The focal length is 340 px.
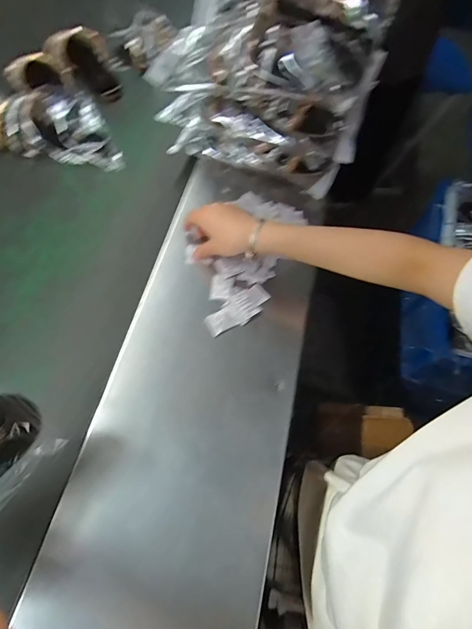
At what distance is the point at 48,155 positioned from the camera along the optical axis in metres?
0.645

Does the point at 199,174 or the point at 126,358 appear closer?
the point at 126,358

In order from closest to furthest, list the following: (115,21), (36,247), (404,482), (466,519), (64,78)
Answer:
(466,519) → (404,482) → (36,247) → (64,78) → (115,21)

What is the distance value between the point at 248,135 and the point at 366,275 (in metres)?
0.312

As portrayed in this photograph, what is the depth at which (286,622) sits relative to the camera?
0.428 metres

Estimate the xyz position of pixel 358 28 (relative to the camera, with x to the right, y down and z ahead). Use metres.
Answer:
(0.175, -0.407, 0.485)

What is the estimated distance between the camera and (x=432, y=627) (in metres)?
0.220

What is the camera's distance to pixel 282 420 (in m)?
0.425

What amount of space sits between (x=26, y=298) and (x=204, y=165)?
374 millimetres

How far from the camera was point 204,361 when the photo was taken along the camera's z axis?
454 millimetres

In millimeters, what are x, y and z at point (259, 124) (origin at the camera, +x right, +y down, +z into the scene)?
(38, -294, 527)

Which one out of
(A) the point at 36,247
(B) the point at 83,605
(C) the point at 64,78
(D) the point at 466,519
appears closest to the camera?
(D) the point at 466,519

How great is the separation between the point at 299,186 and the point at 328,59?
193 mm

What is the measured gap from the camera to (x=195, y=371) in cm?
44.8

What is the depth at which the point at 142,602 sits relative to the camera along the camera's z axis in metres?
0.408

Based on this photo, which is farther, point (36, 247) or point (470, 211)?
point (470, 211)

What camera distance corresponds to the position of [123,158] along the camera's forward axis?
64.3cm

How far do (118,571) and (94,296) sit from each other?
36.6 centimetres

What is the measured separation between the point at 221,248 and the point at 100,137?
1.293 feet

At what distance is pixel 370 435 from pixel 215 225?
0.479m

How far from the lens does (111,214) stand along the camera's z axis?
1.990ft

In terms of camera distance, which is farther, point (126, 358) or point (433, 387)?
point (433, 387)

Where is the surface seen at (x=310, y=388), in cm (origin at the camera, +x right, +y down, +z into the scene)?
(25.6, 25.7, 114.1)
